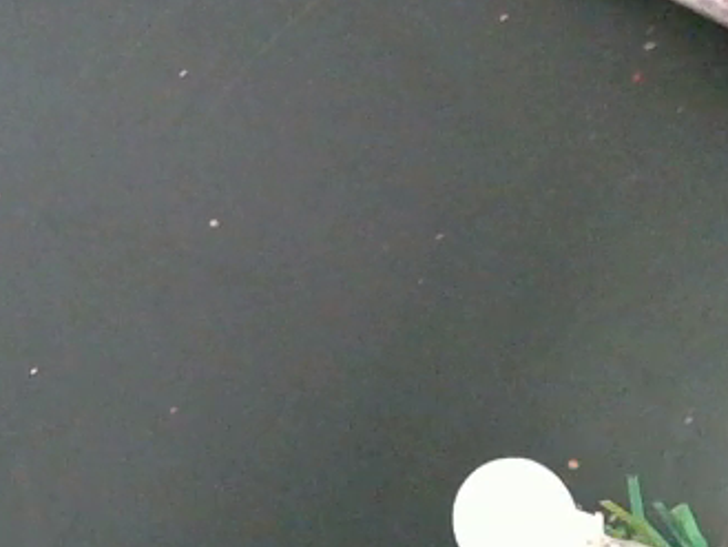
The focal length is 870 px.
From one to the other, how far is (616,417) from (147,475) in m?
0.195

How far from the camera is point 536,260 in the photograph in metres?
0.365

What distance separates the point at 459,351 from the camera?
0.361 m

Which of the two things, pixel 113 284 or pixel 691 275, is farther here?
pixel 113 284

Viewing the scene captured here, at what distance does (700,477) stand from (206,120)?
26.3cm

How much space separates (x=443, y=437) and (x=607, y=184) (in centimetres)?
12.5

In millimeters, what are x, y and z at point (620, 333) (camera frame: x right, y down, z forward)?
(101, 24, 351)

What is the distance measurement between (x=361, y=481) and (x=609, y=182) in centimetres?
16.1

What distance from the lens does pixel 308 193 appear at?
39.3 cm

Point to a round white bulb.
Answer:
(512, 523)

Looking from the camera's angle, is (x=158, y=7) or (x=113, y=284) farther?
(x=158, y=7)

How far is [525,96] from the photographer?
1.266ft

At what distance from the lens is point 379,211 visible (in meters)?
0.384

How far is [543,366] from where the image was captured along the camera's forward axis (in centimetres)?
35.3

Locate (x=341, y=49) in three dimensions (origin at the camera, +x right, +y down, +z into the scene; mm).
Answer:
(-11, -106, 410)

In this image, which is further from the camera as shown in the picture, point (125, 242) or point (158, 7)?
point (158, 7)

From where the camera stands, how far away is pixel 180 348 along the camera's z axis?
0.384 metres

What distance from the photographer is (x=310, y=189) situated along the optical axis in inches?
15.46
